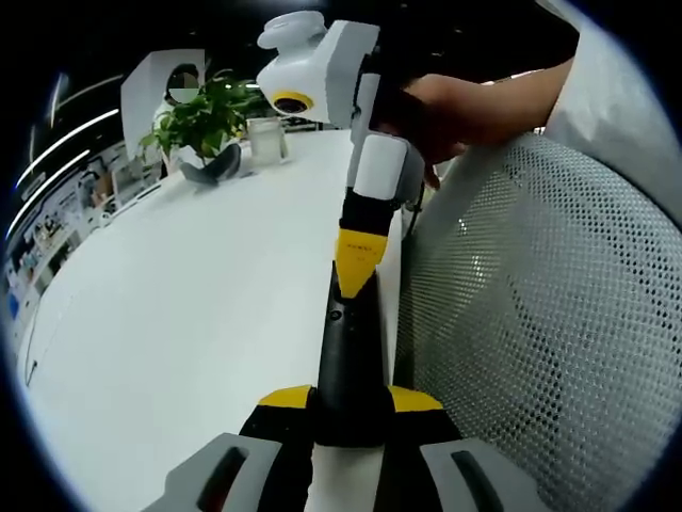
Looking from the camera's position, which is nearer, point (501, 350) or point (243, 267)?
point (501, 350)

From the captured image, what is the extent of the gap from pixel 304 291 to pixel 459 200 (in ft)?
0.50

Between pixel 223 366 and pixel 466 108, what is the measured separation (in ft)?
0.79

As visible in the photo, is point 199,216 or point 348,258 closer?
point 348,258

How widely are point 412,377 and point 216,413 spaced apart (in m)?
0.14

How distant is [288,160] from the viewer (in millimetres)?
570

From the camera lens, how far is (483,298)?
0.12 metres

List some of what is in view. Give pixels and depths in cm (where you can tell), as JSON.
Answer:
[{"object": "potted plant", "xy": [204, 123], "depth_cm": 39.1}, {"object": "glass", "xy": [265, 140]}, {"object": "white table", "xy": [181, 309], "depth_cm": 17.5}]

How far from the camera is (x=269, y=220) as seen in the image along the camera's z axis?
0.968 ft

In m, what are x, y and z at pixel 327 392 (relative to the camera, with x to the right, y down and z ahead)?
(-0.012, 0.058, 0.100)

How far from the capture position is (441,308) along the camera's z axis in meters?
0.15

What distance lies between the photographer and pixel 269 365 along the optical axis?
0.463 ft

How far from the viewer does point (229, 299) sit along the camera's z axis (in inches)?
7.35

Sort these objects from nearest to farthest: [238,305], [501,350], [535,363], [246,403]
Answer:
[535,363] < [501,350] < [246,403] < [238,305]

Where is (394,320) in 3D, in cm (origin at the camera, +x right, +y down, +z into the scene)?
(3.1, 3.5, 16.3)

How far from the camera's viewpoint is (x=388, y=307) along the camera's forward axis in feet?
0.57

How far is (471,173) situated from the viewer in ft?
0.49

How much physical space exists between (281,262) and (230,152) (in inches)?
18.77
